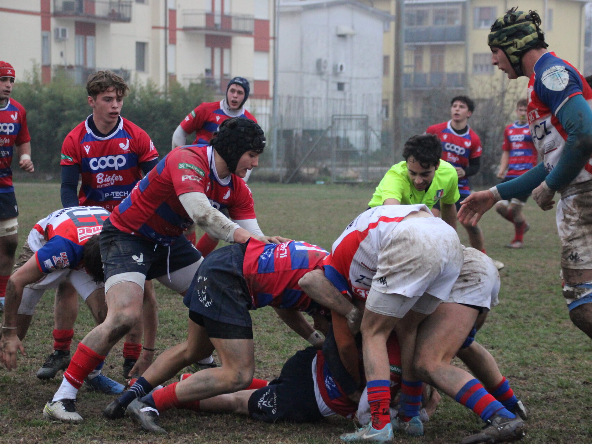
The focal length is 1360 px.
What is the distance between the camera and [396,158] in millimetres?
46597

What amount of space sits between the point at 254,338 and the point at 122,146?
6.04ft

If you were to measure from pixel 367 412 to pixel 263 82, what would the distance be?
67.2m

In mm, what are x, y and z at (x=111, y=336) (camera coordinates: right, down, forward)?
(-1003, 622, 7374)

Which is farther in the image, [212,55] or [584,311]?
[212,55]

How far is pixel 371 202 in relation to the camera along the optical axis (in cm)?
1134

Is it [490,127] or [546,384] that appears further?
[490,127]

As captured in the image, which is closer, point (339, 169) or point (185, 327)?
point (185, 327)

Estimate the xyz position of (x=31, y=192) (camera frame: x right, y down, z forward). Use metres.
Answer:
(-6.75, -0.75, 34.59)

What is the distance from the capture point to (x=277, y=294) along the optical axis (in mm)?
7246

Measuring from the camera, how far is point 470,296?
695 cm

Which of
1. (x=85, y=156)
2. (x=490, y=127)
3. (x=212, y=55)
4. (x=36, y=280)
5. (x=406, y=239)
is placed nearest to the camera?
(x=406, y=239)

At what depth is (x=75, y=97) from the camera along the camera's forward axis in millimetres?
46868

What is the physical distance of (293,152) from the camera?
153 feet

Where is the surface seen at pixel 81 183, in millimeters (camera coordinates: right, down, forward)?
(-1674, -299, 10592)

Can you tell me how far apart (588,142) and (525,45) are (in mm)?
803

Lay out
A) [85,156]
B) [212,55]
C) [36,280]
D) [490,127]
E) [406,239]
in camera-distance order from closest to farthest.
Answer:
[406,239] → [36,280] → [85,156] → [490,127] → [212,55]

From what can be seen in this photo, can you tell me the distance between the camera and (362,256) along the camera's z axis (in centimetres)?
678

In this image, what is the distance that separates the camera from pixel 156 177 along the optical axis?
7960 mm

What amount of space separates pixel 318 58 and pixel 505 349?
66.3 metres

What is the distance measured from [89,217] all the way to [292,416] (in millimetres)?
2107

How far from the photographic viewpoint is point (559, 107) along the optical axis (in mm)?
6872

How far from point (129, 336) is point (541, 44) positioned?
3443 mm
